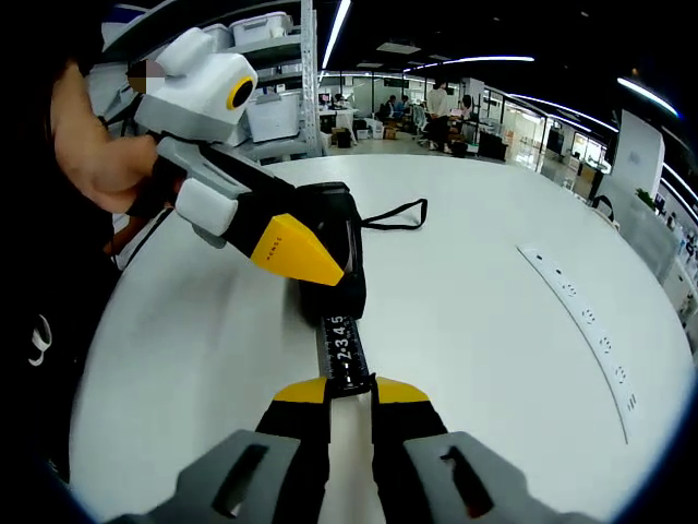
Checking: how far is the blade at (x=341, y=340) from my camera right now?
13.5 centimetres
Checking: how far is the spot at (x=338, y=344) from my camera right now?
13.1 centimetres
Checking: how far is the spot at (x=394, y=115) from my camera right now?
465.7 centimetres
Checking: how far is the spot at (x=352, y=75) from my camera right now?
432.1 centimetres
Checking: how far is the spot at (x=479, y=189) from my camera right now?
38.9 centimetres
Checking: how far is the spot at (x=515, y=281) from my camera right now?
19.8 centimetres
